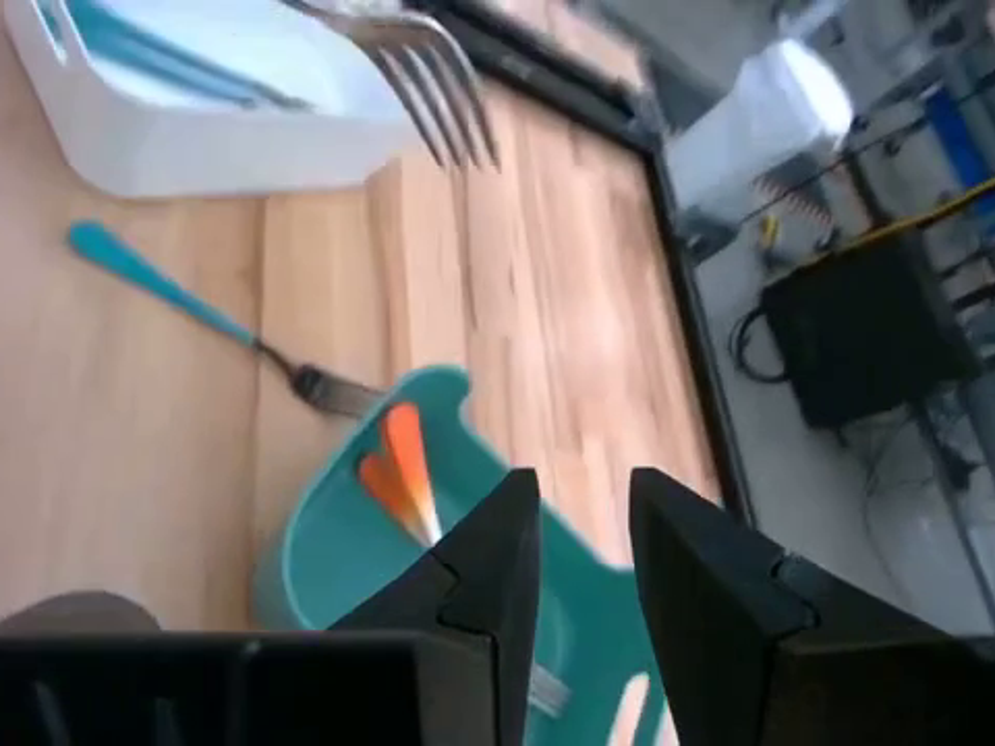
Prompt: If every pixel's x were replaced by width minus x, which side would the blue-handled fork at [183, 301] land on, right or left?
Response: right

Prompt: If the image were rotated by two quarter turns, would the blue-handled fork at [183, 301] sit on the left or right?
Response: right

